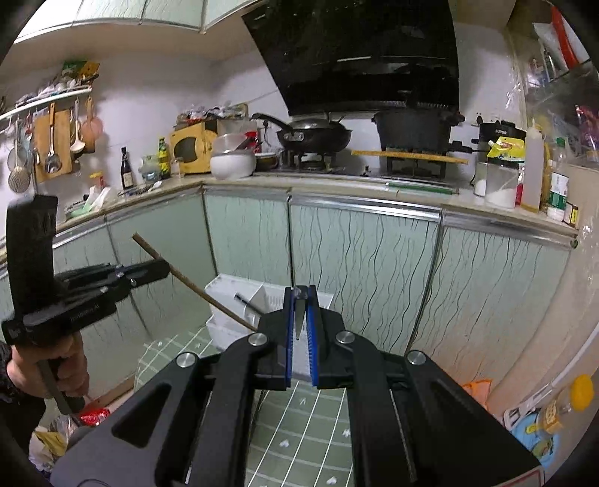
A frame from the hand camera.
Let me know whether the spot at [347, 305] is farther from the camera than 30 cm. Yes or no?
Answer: Yes.
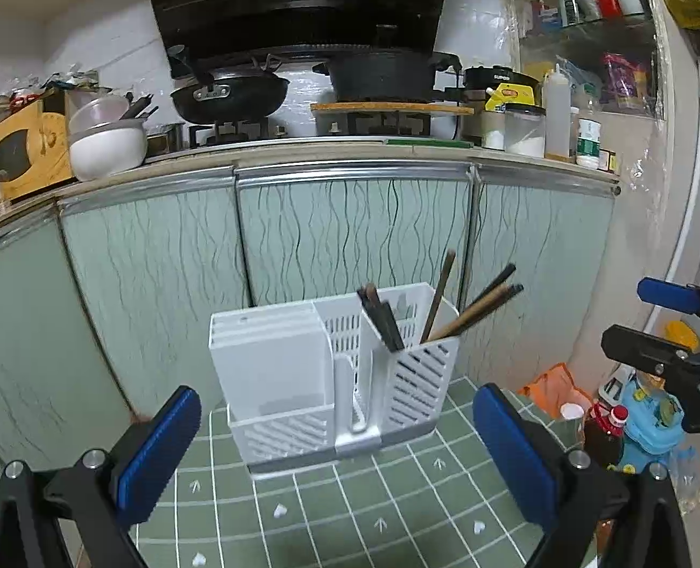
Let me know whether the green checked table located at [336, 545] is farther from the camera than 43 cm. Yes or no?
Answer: No.
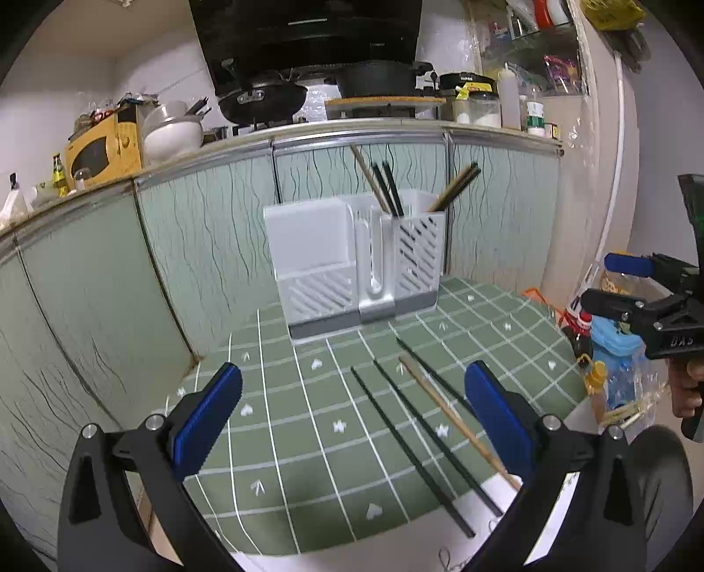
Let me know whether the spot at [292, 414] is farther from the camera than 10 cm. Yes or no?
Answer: Yes.
